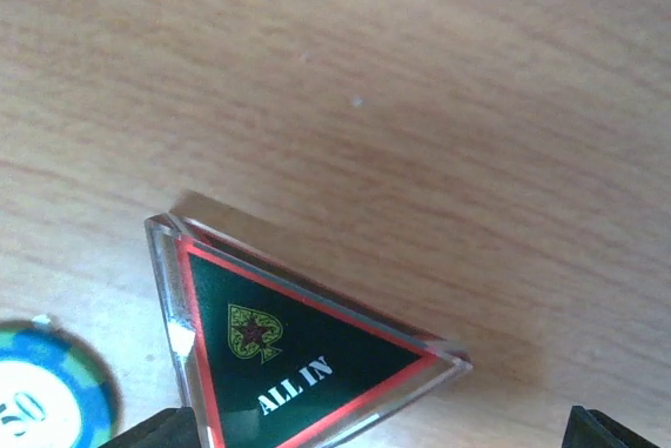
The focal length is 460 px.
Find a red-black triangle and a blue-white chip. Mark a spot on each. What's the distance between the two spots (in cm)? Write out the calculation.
Red-black triangle: at (293, 354), depth ≈ 9.9 cm
Blue-white chip: at (40, 401), depth ≈ 10.2 cm
Gap in the image plane ≈ 5.9 cm
Depth gap = 10.2 − 9.9 = 0.3 cm
Straight-line distance = √(gap in the image plane² + depth gap²) = √(5.9² + 0.3²) = 5.9 cm
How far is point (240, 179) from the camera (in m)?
0.09
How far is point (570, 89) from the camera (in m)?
0.09
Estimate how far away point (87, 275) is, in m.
0.10
